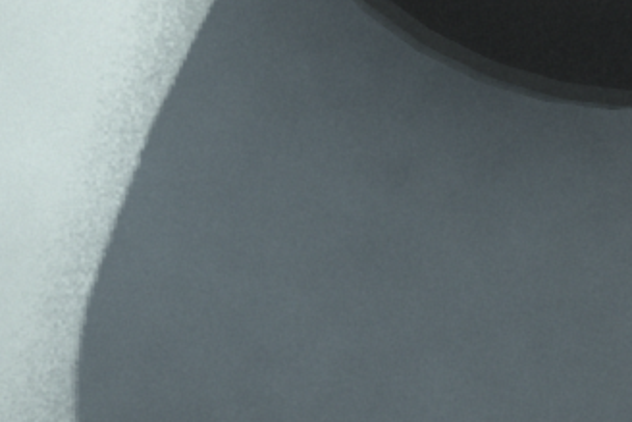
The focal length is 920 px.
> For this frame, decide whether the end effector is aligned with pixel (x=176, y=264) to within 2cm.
no
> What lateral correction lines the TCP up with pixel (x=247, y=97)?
left: 0.2cm
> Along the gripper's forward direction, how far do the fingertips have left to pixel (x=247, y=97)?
10.7cm
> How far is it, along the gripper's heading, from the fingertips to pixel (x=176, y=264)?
8.7cm
